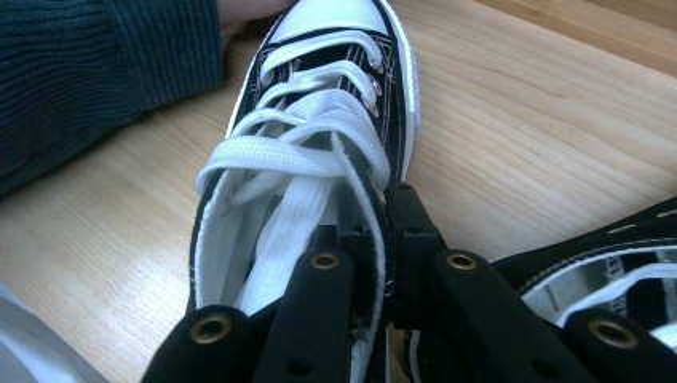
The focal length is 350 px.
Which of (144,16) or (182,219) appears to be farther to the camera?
(182,219)

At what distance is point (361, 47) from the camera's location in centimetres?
14.7

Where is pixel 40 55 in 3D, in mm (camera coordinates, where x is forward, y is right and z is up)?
(131, -113, 52)

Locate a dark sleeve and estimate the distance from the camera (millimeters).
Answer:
(96, 64), 147 millimeters

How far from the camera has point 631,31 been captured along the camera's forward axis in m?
0.204

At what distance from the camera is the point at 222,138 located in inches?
8.06

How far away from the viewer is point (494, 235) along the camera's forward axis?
6.90 inches

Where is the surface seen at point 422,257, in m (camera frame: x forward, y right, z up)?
(0.078, 0.019, -0.015)

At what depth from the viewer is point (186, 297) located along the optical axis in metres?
0.174

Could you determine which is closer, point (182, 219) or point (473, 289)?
point (473, 289)

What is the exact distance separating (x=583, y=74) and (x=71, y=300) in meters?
0.312

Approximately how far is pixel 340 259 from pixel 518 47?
0.208m

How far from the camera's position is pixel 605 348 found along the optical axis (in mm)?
52

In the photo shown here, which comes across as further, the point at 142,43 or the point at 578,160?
the point at 578,160

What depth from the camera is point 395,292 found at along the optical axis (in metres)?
0.081

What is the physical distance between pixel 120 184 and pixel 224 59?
10.0cm

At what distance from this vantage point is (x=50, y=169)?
0.204 m

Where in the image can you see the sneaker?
(320, 120)

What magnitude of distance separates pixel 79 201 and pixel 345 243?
0.615 ft
